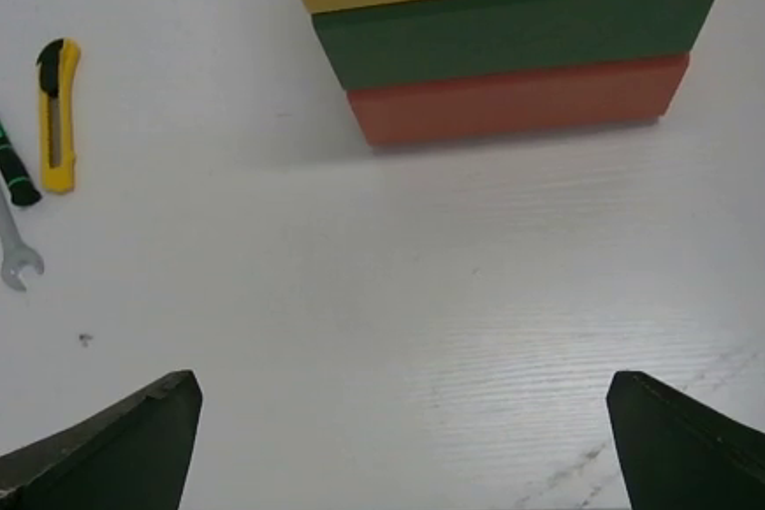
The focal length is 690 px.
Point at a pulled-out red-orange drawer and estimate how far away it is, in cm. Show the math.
Position in the image: (614, 92)
Opposite edges: (360, 119), (678, 86)
Apparent size = sqrt((678 - 360)^2 + (119 - 86)^2) = 320 px
Physical size: about 19.3 cm
Distance = focal length * physical size / apparent size = 690 * 19.3 / 320 = 41.6 cm
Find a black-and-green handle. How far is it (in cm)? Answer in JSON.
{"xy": [23, 194], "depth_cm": 49.4}
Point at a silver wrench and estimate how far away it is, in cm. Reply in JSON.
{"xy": [20, 255], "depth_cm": 49.1}
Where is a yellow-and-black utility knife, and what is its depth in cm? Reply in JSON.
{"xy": [58, 60], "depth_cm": 52.4}
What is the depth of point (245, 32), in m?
0.518
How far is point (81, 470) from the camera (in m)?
0.097
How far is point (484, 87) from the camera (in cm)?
40.1
